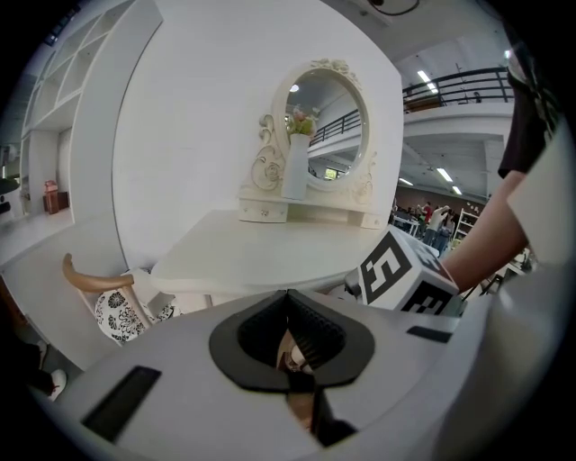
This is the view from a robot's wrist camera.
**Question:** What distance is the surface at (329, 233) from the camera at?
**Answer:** 46.9 cm.

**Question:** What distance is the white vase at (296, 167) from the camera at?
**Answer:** 47.0 cm.

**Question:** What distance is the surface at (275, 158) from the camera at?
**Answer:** 51.3 cm.

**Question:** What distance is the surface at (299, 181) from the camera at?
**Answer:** 48.5 cm.

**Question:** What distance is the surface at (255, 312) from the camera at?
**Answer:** 7.1 cm.

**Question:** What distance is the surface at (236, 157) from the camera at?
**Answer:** 50.0 cm.

